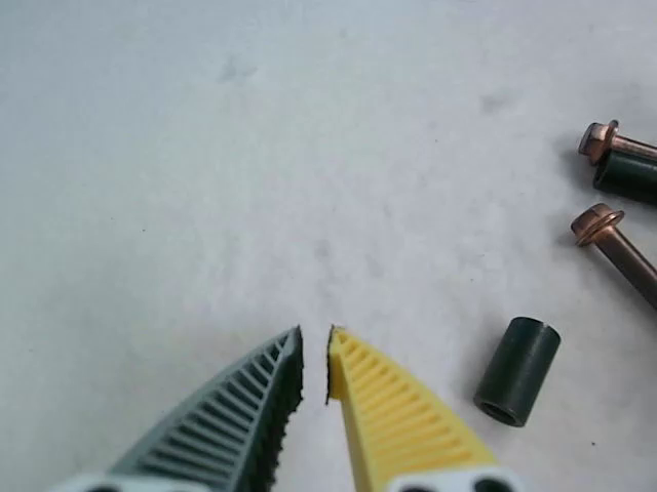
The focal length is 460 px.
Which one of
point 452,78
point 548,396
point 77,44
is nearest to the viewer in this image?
point 548,396

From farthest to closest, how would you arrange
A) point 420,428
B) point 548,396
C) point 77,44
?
point 77,44 > point 548,396 > point 420,428

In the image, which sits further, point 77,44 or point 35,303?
point 77,44

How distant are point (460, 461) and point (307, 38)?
0.858 ft

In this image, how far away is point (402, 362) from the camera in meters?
0.175

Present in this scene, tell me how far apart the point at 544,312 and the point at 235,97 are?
7.60 inches

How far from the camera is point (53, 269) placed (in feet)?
0.704

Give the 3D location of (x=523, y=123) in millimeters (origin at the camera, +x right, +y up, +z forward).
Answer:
(95, 61, 228)

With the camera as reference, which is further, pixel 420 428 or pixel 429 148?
pixel 429 148

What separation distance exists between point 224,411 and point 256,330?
95 mm

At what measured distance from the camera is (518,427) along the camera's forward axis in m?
0.158

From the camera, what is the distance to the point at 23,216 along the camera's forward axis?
9.18 inches

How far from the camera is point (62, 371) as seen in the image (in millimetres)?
188

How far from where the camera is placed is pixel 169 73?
27.9 centimetres

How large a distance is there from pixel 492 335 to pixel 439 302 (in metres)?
0.023

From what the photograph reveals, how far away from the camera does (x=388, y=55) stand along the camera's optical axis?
26.5cm

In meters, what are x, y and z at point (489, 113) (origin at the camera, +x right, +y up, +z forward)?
(0.080, 0.067, 0.234)

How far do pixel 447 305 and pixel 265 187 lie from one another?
4.07 inches

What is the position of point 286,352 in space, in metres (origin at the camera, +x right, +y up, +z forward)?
(-0.011, -0.026, 0.115)

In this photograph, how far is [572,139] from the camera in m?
0.220

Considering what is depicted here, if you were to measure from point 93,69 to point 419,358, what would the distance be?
263 mm

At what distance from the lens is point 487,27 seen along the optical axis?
268mm
